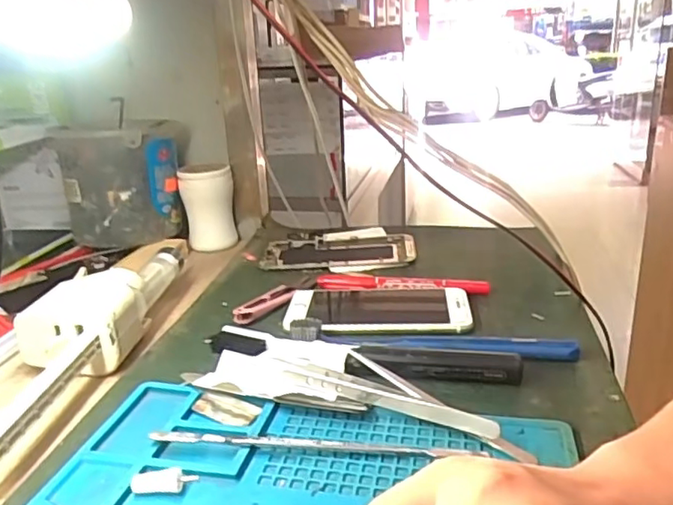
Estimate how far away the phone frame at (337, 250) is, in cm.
58.8
